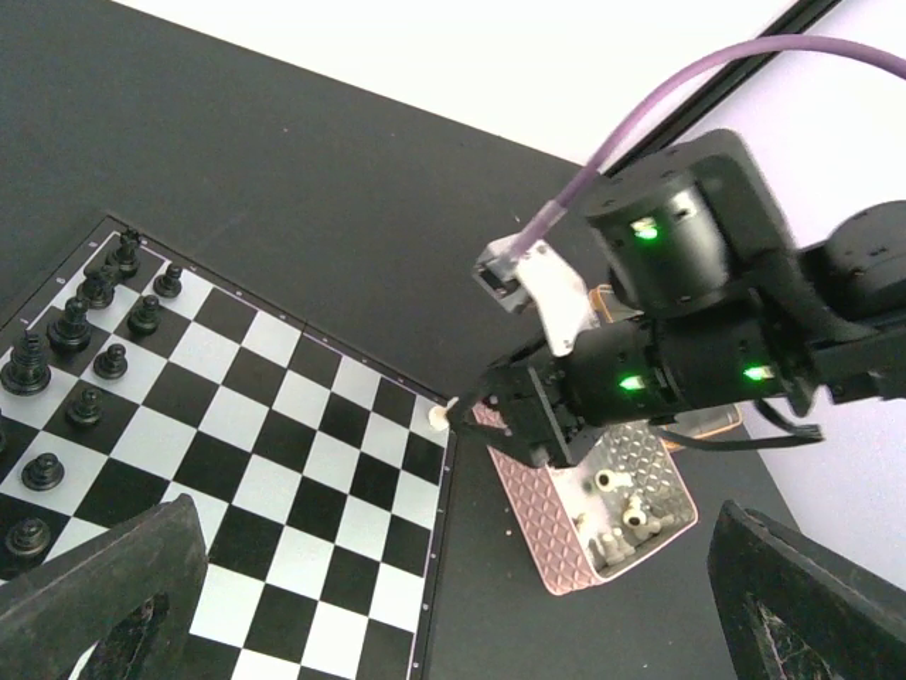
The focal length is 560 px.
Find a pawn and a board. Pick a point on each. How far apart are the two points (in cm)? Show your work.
Pawn: at (146, 315), depth ≈ 30.8 cm
Board: at (309, 461), depth ≈ 33.6 cm
Difference across the image ≈ 12.1 cm
Depth difference = 33.6 - 30.8 = 2.8 cm
Straight-line distance = √(difference across the image² + depth difference²) = √(12.1² + 2.8²) = 12.4 cm
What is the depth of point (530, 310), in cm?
58.9
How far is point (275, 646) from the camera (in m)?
0.276
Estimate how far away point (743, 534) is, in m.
0.084
